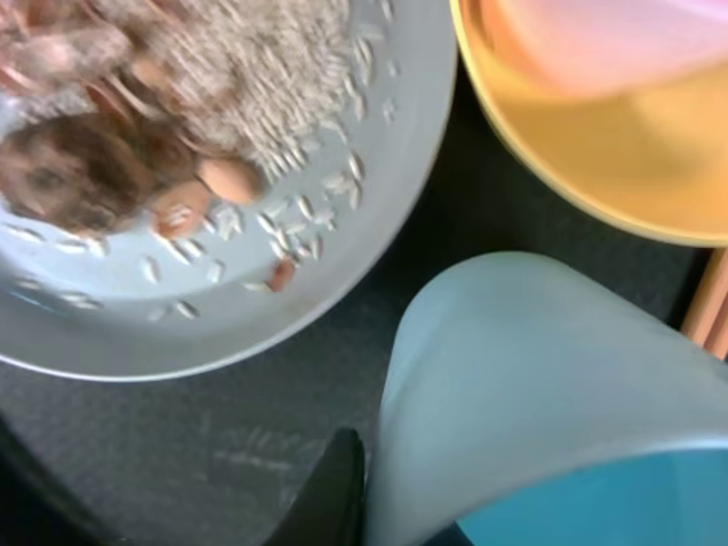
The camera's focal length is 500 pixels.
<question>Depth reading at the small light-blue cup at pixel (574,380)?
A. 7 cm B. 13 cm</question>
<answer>A. 7 cm</answer>
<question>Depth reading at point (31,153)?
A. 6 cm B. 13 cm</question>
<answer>B. 13 cm</answer>
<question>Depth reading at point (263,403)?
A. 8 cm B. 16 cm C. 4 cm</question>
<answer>B. 16 cm</answer>
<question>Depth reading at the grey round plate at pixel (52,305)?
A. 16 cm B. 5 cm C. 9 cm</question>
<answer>A. 16 cm</answer>
